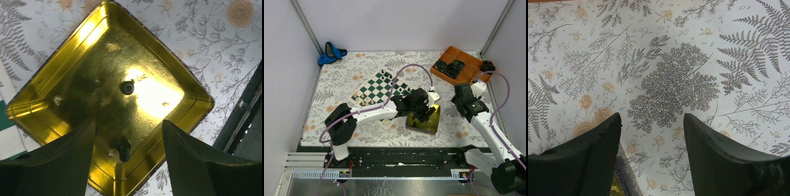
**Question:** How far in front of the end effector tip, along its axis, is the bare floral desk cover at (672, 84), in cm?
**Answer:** Approximately 11.7 cm

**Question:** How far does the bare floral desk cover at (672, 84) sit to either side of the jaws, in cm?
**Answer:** Right 3.0 cm

